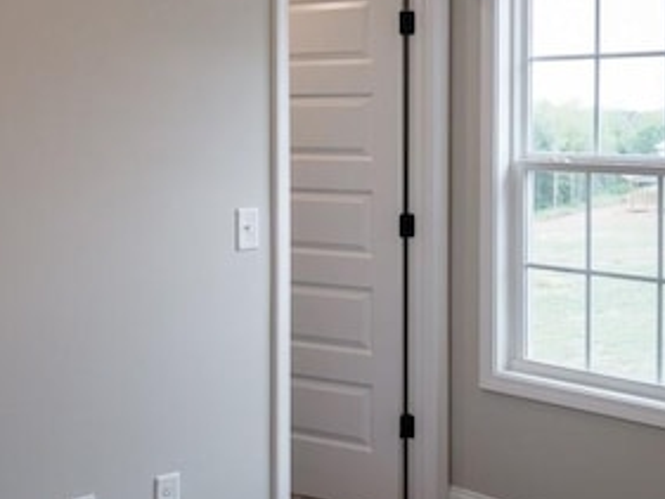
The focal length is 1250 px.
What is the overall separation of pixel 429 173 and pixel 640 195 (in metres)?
0.73

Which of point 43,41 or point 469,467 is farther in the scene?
point 469,467

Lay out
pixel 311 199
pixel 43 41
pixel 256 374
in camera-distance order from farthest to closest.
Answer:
1. pixel 311 199
2. pixel 256 374
3. pixel 43 41

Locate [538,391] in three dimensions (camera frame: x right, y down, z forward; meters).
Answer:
(0.67, 0.47, 4.18)

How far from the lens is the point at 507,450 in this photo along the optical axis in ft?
14.1

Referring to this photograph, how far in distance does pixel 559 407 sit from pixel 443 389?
45cm

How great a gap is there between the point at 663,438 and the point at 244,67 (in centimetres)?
169

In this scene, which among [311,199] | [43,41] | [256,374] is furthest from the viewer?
[311,199]

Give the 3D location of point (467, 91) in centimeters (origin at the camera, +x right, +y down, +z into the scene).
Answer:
(45, -54, 428)

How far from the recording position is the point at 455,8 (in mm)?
4284

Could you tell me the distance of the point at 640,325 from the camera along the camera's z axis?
13.0 feet

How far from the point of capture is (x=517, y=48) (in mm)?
4228

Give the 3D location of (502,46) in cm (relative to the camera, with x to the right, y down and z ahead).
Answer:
(56, -68, 420)

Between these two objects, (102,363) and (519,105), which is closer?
(102,363)

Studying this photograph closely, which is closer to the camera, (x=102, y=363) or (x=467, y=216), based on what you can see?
(x=102, y=363)

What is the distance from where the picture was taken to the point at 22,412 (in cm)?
321

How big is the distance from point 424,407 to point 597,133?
3.74 feet

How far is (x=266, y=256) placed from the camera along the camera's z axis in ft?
12.4

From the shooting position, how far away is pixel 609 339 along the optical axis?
4050mm

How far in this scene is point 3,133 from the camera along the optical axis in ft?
10.2

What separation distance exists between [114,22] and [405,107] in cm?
133

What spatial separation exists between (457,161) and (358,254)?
493mm

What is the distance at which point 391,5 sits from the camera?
4.32 meters
